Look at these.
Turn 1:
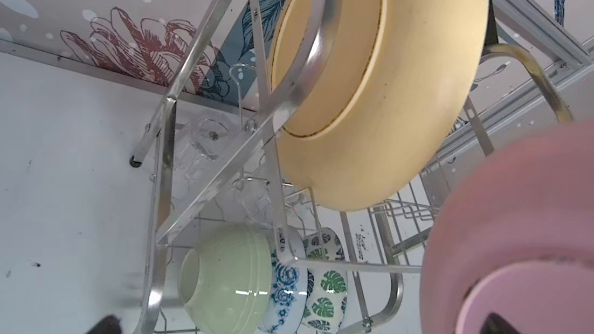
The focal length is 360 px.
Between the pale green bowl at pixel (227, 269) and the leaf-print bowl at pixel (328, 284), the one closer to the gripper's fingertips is the pale green bowl.
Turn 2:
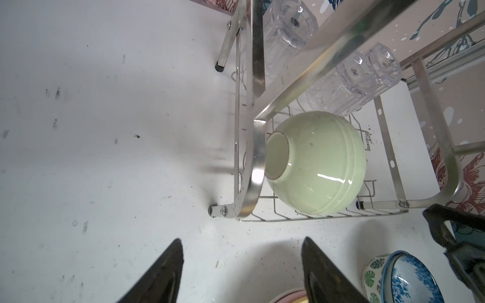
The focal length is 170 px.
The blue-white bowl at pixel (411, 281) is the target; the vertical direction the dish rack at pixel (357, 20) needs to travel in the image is down.
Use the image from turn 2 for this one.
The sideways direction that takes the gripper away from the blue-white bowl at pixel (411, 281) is left.
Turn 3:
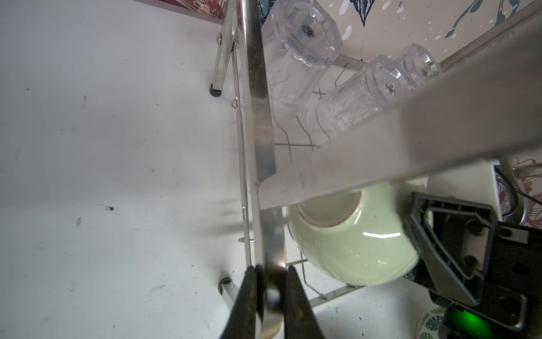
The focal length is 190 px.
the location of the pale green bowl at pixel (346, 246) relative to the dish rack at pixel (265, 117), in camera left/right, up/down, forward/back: 5 cm right, 7 cm down and 2 cm forward
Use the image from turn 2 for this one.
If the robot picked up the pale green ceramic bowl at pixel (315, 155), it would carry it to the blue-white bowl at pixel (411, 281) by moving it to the right in the frame.
